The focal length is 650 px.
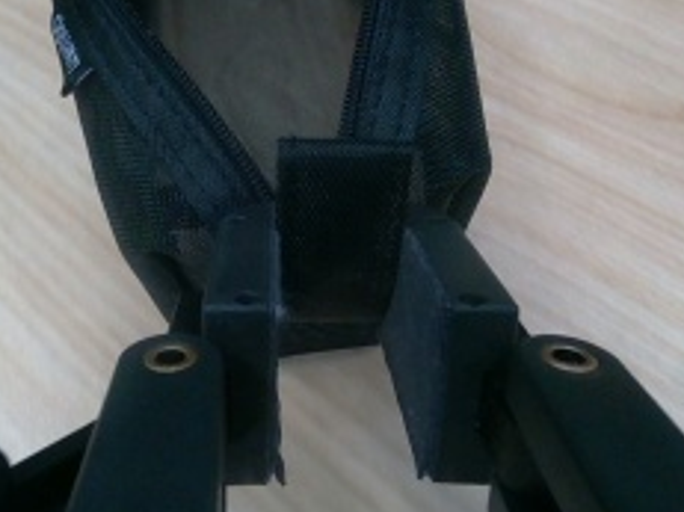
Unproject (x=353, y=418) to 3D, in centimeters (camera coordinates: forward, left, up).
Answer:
(15.1, -0.2, -3.7)

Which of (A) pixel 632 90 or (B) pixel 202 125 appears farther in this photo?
(A) pixel 632 90

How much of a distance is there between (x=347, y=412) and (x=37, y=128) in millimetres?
132

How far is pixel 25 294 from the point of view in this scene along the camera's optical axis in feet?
0.539

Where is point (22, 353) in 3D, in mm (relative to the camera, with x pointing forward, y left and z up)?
(155, 81, -25)

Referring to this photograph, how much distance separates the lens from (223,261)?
8.4 cm

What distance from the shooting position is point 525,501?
0.075 metres

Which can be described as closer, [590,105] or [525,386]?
[525,386]

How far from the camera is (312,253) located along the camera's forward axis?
0.094 meters

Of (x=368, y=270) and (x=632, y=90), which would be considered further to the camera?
(x=632, y=90)

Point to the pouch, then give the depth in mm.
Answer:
[131, 125], 107 mm

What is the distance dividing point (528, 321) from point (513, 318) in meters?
0.091

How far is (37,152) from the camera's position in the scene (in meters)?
0.189

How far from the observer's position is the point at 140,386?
6.6cm

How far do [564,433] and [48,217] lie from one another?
6.16 inches

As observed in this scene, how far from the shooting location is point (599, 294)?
170 mm

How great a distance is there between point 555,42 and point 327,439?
0.493 feet

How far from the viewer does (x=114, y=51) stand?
0.108 m
